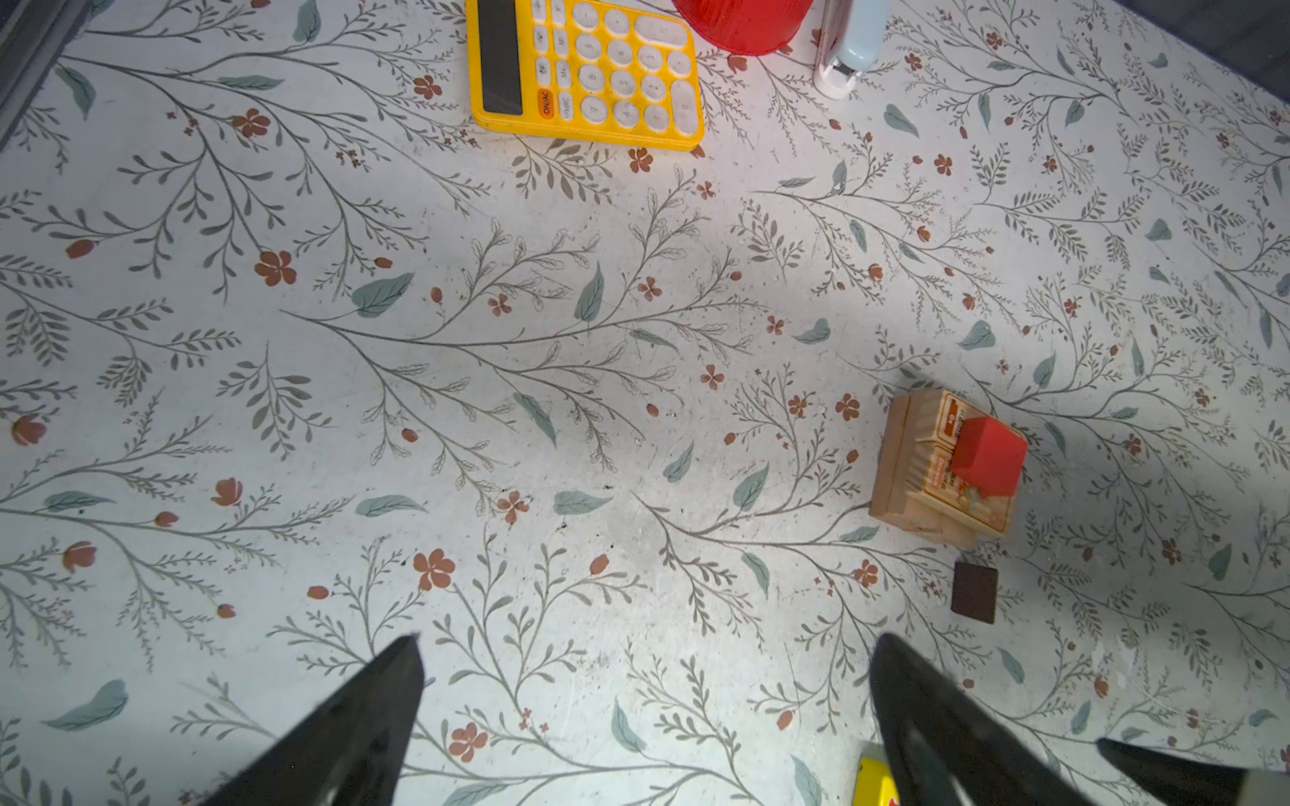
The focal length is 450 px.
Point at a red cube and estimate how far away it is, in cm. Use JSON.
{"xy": [987, 460], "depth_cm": 24.0}
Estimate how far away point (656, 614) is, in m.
0.246
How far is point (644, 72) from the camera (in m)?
0.281
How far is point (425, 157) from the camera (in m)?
0.255
